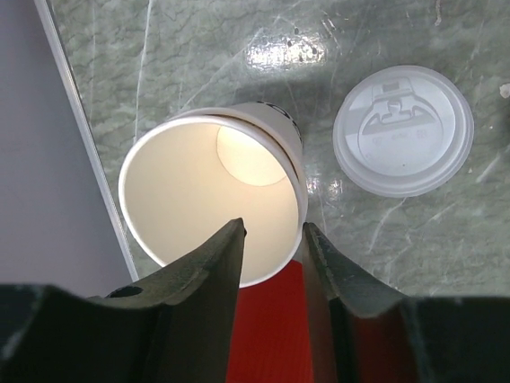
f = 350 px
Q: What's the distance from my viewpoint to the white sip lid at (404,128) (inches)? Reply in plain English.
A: The white sip lid at (404,128) sits 9.8 inches from the camera.
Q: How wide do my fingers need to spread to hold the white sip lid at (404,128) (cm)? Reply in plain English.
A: The width of the white sip lid at (404,128) is 9.4 centimetres.
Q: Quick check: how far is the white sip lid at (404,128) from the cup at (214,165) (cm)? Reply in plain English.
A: As the crow flies, the white sip lid at (404,128) to the cup at (214,165) is 13.8 centimetres.
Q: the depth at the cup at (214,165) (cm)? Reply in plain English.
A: The depth of the cup at (214,165) is 25.3 centimetres.
